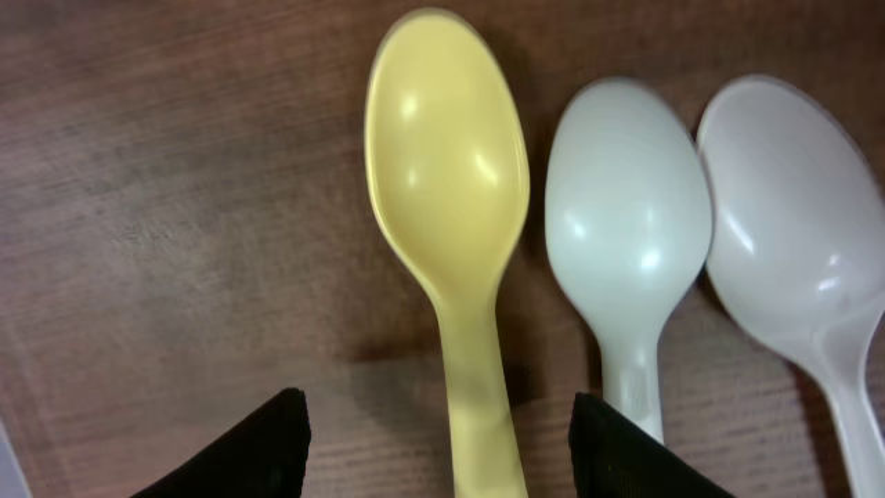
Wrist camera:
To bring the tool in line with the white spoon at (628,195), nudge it right.
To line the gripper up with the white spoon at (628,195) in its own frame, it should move 1.5 inches to the right and 1.7 inches up.
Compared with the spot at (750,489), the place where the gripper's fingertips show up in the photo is higher.
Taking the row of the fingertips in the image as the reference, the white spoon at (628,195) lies above it.
